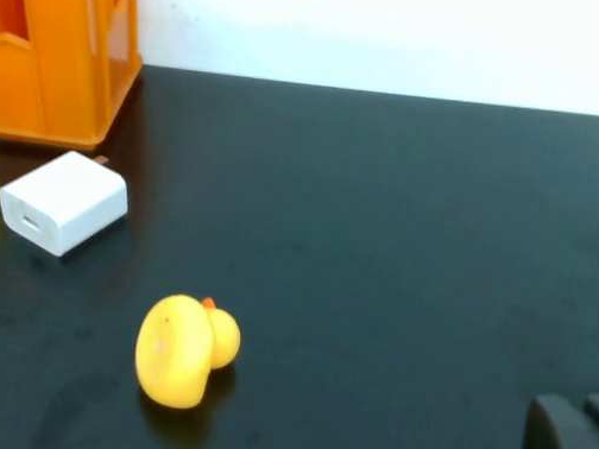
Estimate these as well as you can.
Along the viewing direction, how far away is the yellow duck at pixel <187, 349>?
32.4 centimeters

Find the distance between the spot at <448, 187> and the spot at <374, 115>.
10.0 centimeters

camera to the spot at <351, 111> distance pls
58.6 centimeters

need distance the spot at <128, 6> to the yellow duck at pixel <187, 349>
31.4 centimeters

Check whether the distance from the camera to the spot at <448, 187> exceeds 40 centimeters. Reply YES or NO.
YES

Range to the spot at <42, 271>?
40.4 centimeters

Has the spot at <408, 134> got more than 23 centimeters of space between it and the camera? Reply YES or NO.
YES

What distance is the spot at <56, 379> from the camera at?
34.8 centimeters

